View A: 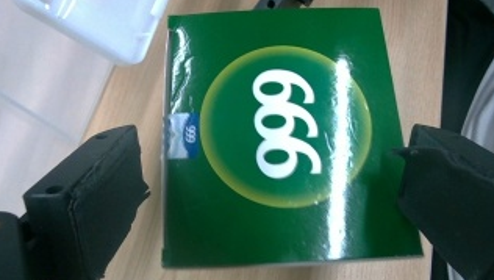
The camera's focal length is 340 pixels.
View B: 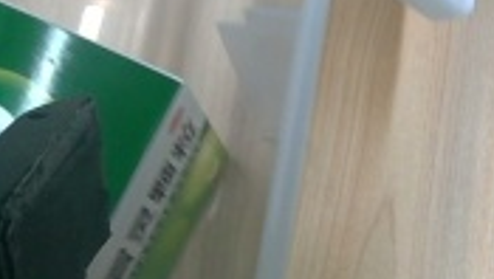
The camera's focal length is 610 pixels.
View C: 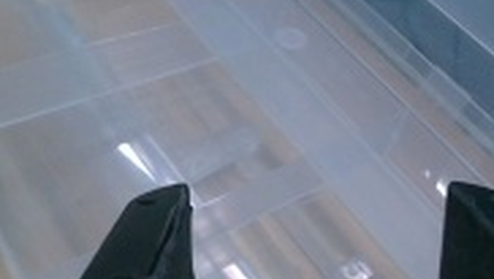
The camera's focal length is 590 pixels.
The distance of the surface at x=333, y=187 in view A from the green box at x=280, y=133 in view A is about 23 millimeters.
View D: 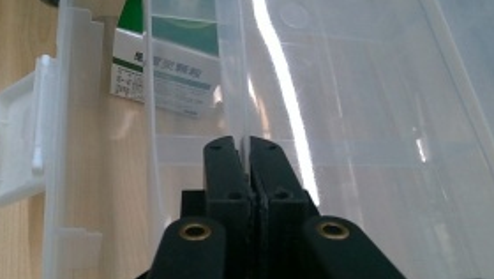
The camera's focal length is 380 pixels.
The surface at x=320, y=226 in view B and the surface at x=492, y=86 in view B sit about 79 millimeters from each other.
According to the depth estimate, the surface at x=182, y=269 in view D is 61 millimeters from the camera.
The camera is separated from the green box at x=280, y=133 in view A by 106 millimeters.
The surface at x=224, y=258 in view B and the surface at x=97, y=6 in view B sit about 110 millimeters from each other.
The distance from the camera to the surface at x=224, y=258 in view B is 210 millimeters.
